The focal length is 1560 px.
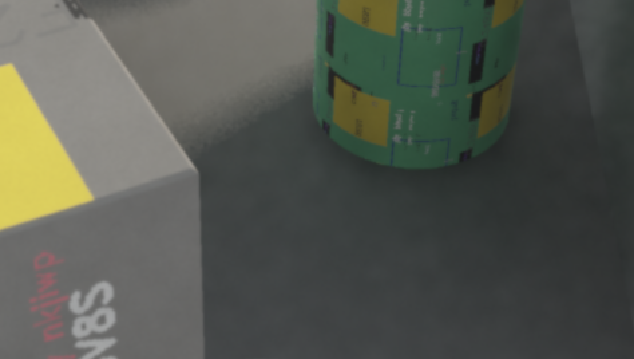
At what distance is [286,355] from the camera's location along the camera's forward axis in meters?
0.561

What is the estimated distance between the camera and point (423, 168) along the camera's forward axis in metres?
0.628

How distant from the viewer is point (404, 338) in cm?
56.9

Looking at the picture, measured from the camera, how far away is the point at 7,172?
0.233 meters

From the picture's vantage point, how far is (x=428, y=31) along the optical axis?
582 mm

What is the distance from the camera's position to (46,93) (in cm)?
24.7

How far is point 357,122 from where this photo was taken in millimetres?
622

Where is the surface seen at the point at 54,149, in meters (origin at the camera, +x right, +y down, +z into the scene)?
(-0.040, -0.005, 0.237)

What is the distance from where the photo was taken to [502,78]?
61.8 cm

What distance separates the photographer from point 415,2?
0.574 metres
